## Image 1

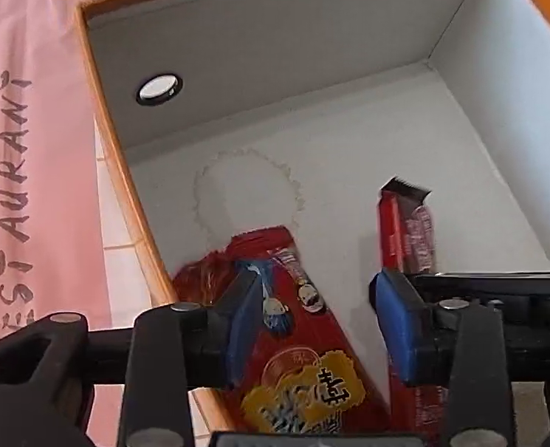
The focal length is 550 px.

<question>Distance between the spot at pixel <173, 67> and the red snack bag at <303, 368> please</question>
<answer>Approx. 0.143 meters.</answer>
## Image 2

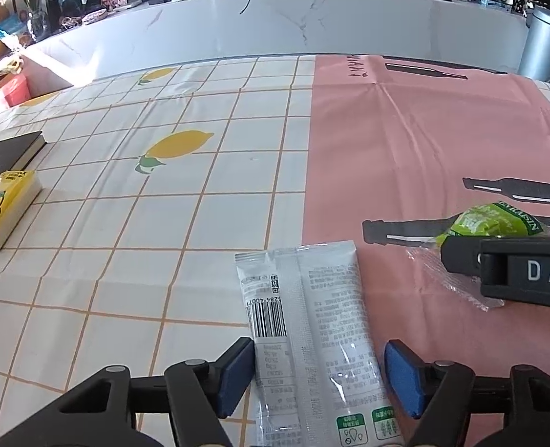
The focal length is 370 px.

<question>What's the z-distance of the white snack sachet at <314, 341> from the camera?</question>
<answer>Approx. 0.144 meters.</answer>
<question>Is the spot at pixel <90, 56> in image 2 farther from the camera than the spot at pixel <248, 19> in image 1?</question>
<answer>Yes.</answer>
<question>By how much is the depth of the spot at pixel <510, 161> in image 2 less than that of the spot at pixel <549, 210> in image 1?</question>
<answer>0.038 meters.</answer>
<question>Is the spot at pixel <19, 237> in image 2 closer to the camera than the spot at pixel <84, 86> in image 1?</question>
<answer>Yes.</answer>
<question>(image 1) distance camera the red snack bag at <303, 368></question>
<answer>Approx. 0.232 meters.</answer>
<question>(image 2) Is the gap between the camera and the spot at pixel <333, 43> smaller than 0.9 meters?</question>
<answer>No.</answer>
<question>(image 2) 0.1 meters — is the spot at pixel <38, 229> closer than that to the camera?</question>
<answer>No.</answer>
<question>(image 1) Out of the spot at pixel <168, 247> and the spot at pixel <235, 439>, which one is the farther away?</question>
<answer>The spot at pixel <168, 247>.</answer>
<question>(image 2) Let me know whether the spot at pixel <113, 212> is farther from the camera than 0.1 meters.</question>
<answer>Yes.</answer>
